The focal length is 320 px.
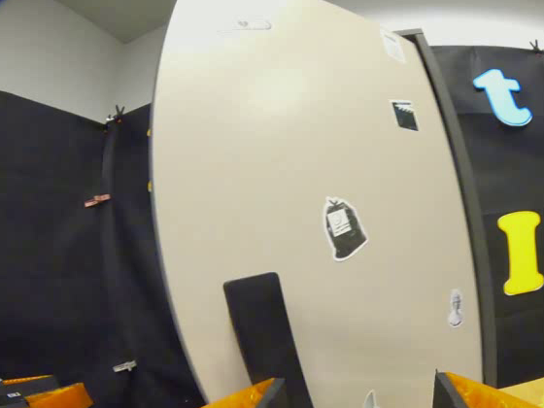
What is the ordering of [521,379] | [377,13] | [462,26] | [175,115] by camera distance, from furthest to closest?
[377,13], [462,26], [521,379], [175,115]

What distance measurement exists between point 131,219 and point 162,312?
34.0 cm

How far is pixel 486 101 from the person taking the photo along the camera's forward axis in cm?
77.6

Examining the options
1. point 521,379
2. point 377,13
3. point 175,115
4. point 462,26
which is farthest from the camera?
point 377,13

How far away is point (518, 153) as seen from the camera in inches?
28.53

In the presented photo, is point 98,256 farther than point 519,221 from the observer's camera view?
Yes

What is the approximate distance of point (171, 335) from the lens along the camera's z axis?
2.837ft

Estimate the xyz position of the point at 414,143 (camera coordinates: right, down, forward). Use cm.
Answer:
(14.7, -7.8, 30.5)

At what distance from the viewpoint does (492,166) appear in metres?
0.751

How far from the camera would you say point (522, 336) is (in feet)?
2.136

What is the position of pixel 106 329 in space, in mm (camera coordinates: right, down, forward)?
(-575, 427, 855)

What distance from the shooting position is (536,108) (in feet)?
2.339

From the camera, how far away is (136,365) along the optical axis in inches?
32.73

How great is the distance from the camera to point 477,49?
81.4cm

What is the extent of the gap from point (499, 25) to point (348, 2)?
2.058 feet

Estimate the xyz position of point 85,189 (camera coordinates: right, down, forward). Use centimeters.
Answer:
(-66.1, -7.6, 96.5)

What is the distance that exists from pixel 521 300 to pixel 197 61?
1.014m

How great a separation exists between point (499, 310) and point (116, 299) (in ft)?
3.926

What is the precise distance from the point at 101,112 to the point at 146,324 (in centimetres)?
87.1

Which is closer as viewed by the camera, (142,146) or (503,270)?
(503,270)

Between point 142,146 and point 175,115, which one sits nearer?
point 175,115

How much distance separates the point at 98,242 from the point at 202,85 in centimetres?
94.4

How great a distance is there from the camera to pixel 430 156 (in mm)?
320
